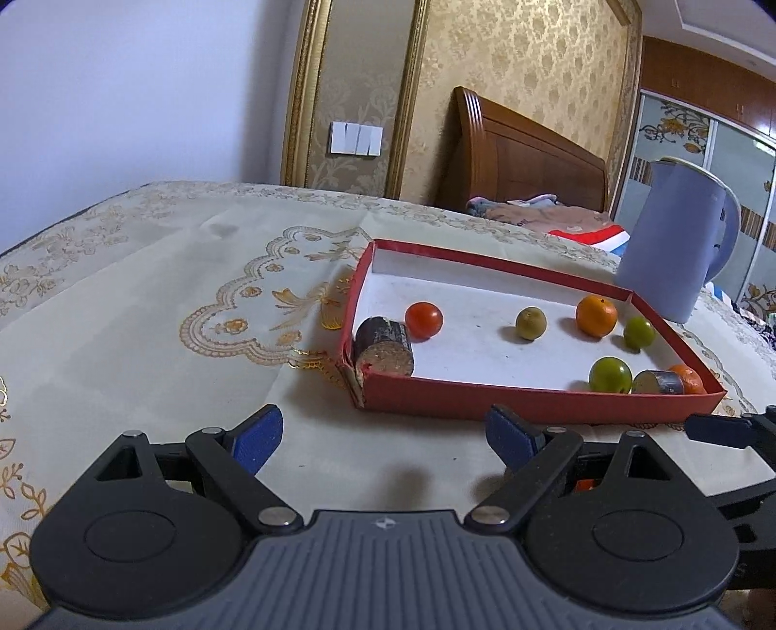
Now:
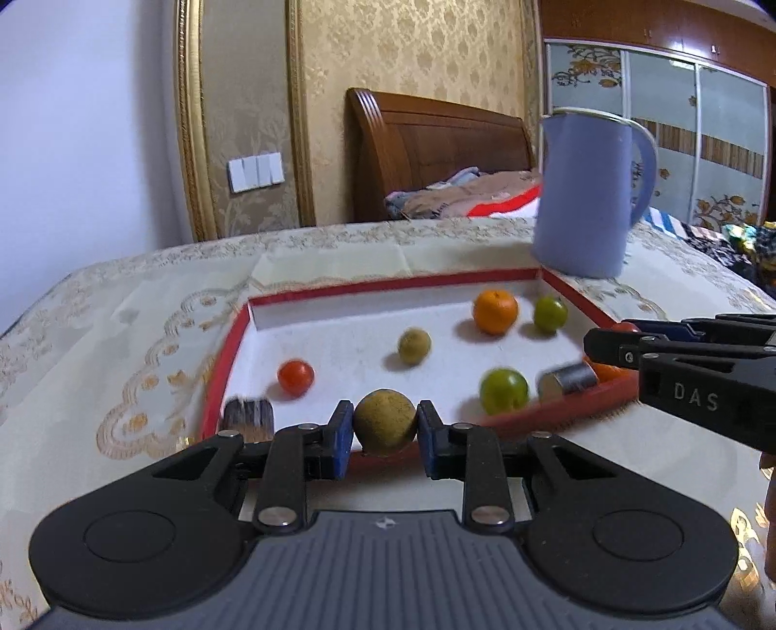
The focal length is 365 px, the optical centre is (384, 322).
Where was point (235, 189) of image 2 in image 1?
[333, 150]
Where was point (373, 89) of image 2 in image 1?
[479, 94]
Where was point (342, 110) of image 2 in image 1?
[446, 106]
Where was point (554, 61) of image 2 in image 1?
[645, 113]
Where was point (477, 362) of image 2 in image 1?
[581, 353]
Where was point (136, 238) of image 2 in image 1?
[222, 169]
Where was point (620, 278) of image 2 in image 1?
[686, 326]
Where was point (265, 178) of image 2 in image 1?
[363, 148]
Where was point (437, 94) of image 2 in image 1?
[535, 116]
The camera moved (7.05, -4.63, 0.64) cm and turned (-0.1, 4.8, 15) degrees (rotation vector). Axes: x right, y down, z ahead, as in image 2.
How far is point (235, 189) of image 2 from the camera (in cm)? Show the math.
In image 1: (333, 150)
Lens distortion: too large to triangulate
Estimated depth ≈ 87.3 cm
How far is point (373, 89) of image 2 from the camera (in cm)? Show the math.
In image 1: (479, 94)
Lens distortion: too large to triangulate
Estimated depth ≈ 119.6 cm
